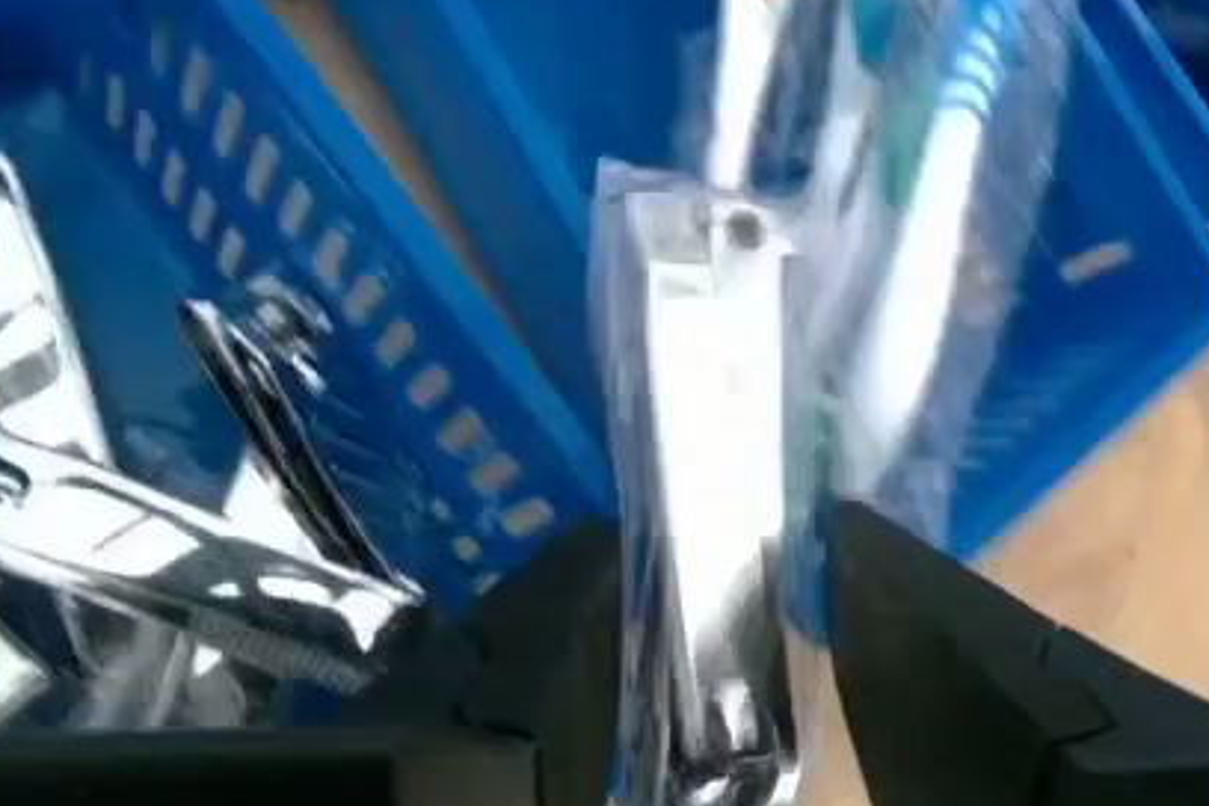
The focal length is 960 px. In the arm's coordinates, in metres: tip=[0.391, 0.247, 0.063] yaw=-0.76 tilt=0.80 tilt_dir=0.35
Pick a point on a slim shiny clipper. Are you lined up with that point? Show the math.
Slim shiny clipper: at (697, 537)
Going straight down, the gripper lands at: (722, 537)
Offset right in the picture: about -0.004 m
Offset up in the picture: about -0.001 m
Picture right, in the arm's axes = (cos(yaw), sin(yaw)) = (cos(-0.76), sin(-0.76)) = (0.725, -0.689)
Picture up, in the arm's axes = (-sin(yaw), cos(yaw)) = (0.689, 0.725)
Move = offset right * picture right + offset up * picture up = -0.004 * (0.725, -0.689) + (-0.001) * (0.689, 0.725) = (-0.004, 0.002) m
Goal = tip + move = (0.391, 0.247) + (-0.004, 0.002) = (0.387, 0.249) m
Distance to move = sqrt((-0.004)^2 + 0.002^2) = 0.004 m
Lined up (within 0.02 m)? 0.004 < 0.02, so yes
